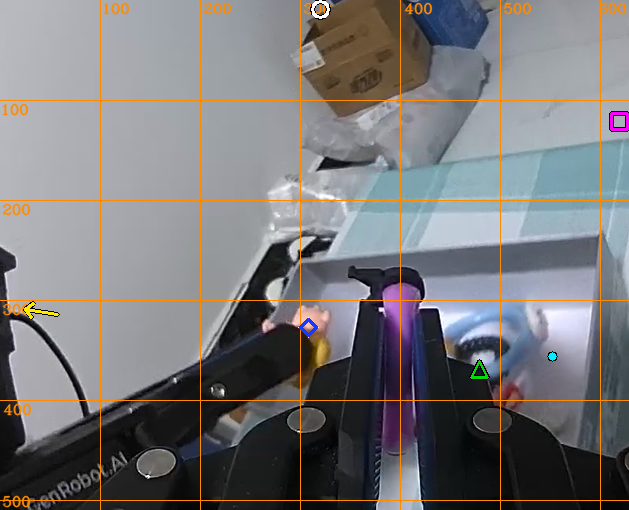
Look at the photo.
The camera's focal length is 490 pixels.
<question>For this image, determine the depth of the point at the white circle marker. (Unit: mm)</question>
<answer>Roughly 1213 mm from the viewpoint.</answer>
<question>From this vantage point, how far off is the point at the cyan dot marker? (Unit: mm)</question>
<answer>I'd say 216 mm.</answer>
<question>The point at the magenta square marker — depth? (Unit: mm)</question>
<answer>Around 769 mm.</answer>
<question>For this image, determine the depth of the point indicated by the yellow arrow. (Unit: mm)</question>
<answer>That's 826 mm.</answer>
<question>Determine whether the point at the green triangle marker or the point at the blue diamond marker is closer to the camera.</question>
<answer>The nearer one is the point at the green triangle marker.</answer>
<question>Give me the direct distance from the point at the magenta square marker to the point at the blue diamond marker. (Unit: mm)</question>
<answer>I get 863 mm.</answer>
